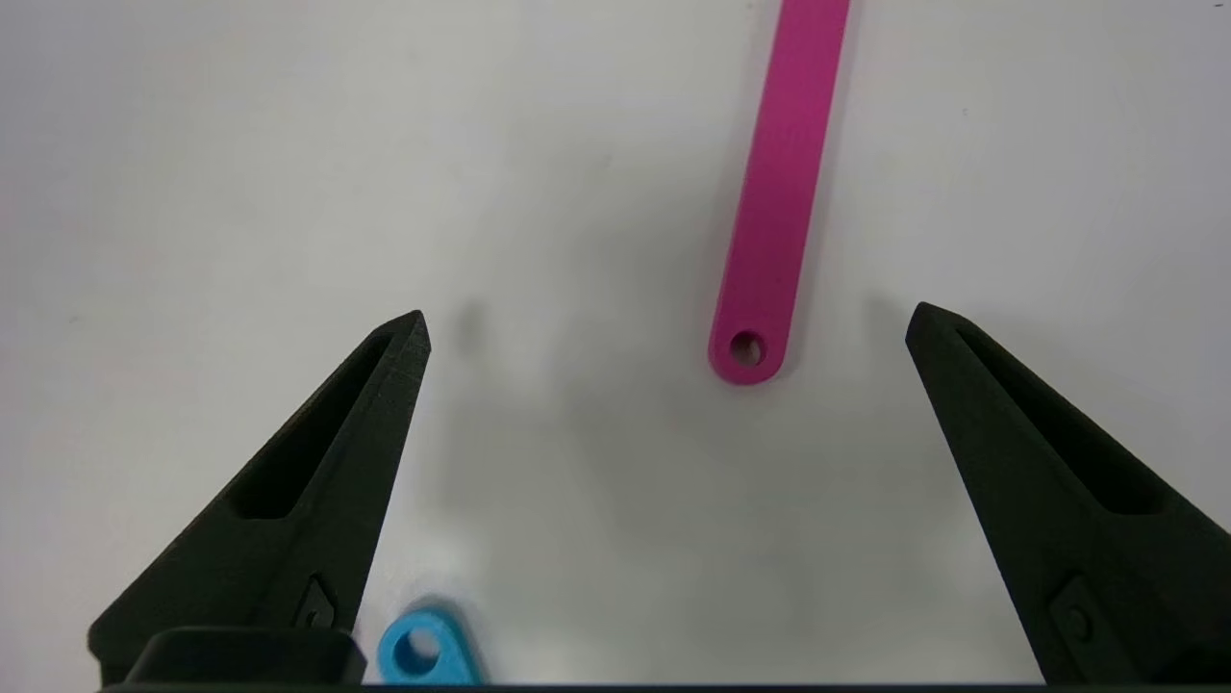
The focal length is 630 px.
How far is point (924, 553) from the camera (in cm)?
14.9
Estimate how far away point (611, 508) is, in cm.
15.0
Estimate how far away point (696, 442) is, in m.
0.15
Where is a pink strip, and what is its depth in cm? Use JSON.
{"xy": [754, 311], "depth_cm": 15.1}
